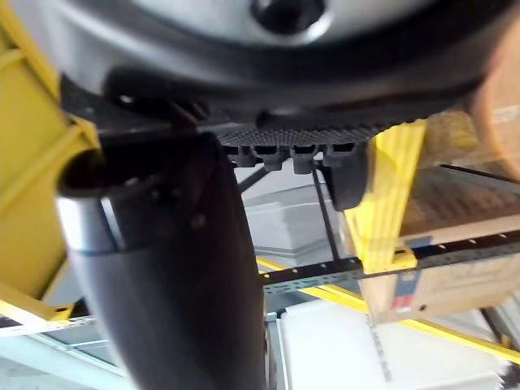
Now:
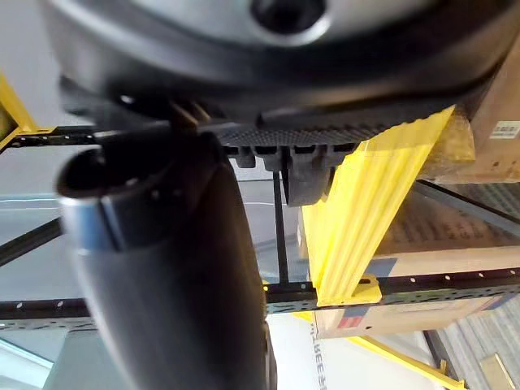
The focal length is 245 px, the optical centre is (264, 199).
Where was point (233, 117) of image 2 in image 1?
on the gripper
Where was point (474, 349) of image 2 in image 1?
out of view
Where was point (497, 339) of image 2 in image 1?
out of view
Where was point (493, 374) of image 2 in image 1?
out of view
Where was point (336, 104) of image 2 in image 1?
on the gripper
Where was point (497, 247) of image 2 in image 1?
out of view
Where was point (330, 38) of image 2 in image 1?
on the gripper
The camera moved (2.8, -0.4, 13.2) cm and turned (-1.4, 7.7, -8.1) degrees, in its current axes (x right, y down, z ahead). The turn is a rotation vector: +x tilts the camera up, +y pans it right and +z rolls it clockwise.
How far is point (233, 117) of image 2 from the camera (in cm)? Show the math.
In image 1: it moves with the camera, so can't triangulate
Depth by eye ~ 6.7 cm
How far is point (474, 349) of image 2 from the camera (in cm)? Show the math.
In image 1: out of view, so can't triangulate
Depth by eye ~ 96.5 cm
